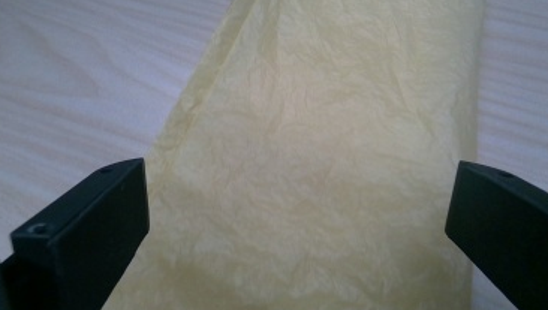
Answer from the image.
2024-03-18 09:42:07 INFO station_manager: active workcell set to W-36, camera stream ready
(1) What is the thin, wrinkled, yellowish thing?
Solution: It looks like a thin, crinkled plastic bag or sheet.
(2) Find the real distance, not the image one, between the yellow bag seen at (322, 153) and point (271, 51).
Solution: 2.3in.
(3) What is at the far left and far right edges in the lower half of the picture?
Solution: The gripper's dark fingers
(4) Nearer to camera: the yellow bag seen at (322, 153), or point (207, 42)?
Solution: The yellow bag seen at (322, 153).
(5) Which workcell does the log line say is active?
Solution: W-36
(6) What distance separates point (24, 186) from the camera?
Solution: 4.8in.
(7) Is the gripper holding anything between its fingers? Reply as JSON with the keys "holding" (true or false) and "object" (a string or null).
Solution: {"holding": false, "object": null}
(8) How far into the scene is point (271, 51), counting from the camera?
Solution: 6.2in.
